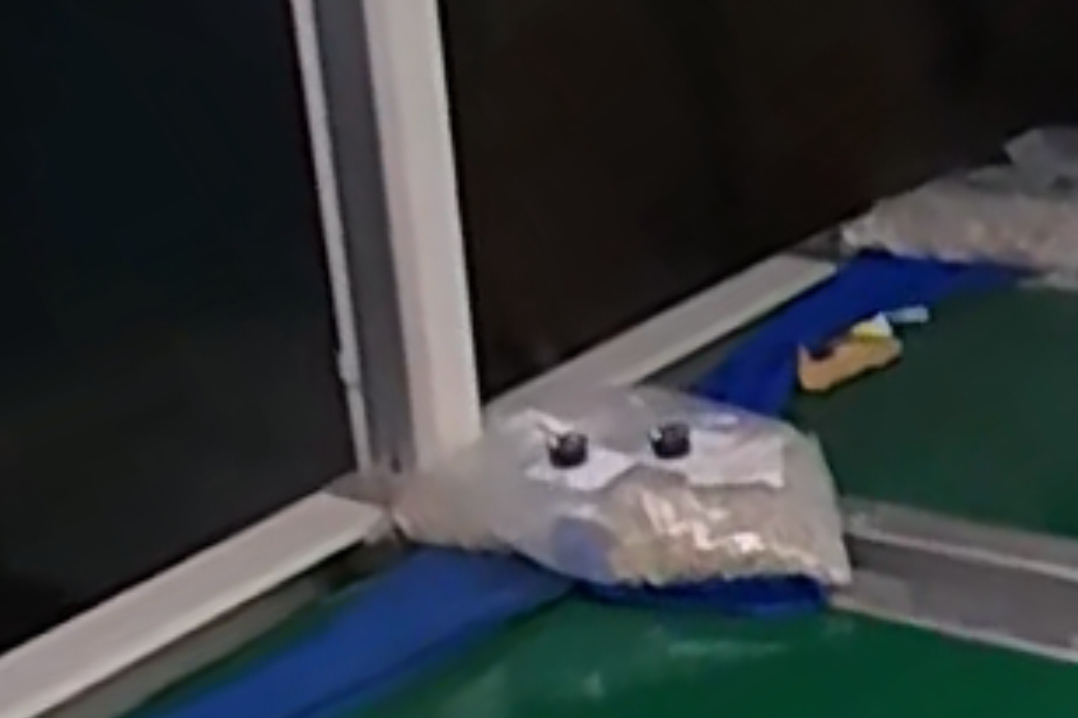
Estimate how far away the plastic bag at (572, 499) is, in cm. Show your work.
Edge pixels: (356, 486), (835, 486)
Actual span ≈ 26.1 cm
Span in pixels = 835 - 356 = 479 px
Focal length ≈ 1950 px
Distance = focal length × actual span / span in pixels = 1950 × 26.1 / 479 = 106.3 cm
